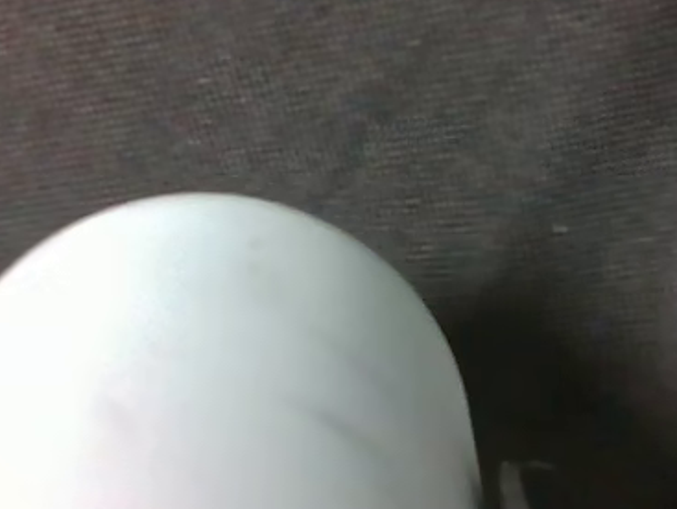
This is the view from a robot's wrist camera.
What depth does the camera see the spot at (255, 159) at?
25.7 cm or so.
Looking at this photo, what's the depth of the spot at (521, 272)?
25.5 cm, roughly.
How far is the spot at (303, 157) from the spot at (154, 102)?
About 3.5 cm.
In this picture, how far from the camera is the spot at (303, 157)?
Roughly 25.5 cm from the viewpoint.
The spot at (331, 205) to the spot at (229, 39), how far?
~4.3 cm
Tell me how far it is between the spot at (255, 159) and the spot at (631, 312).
About 9.3 cm apart.
